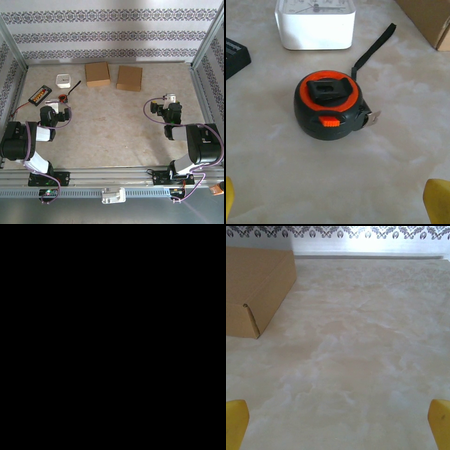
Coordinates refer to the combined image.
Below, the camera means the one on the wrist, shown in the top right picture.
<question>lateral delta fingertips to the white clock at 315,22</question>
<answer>1.4cm left</answer>
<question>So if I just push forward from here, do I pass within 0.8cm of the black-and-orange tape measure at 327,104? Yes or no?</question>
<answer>No</answer>
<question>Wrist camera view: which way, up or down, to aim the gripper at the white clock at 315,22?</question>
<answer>Up</answer>
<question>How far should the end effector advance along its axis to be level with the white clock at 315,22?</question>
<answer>15.6cm</answer>
